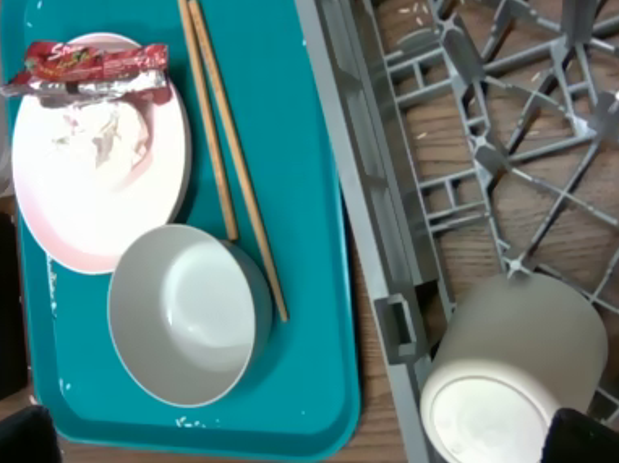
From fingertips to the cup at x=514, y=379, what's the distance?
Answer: 12.8 cm
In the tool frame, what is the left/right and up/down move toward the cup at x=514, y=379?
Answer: right: 7.9 cm, then down: 5.5 cm
